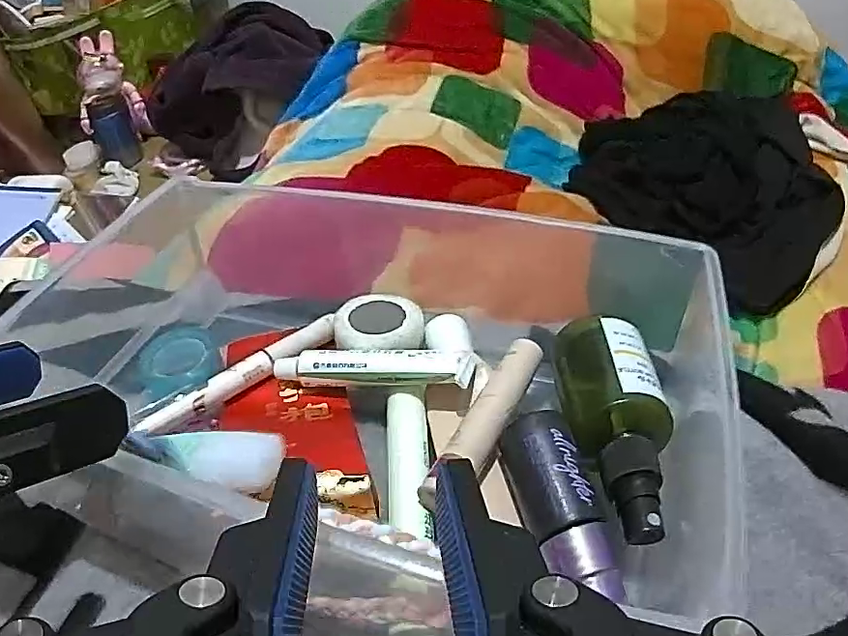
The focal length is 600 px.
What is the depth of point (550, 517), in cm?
17.5
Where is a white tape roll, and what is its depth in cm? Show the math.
Location: (378, 321)
Opposite edges: (335, 322), (424, 322)
Apparent span = 424 - 335 = 89 px
Physical span: about 3.8 cm
Distance from the camera = focal length * physical span / apparent span = 600 * 3.8 / 89 = 25.6 cm
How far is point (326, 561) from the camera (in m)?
0.133
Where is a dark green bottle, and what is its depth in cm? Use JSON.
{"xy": [614, 404], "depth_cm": 19.0}
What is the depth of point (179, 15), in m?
1.544
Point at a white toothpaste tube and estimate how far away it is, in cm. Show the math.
Location: (319, 364)
Opposite edges: (275, 365), (474, 369)
Apparent span = sqrt((474 - 275)^2 + (369 - 365)^2) = 199 px
Physical span: about 8.3 cm
Distance from the camera = focal length * physical span / apparent span = 600 * 8.3 / 199 = 25.0 cm
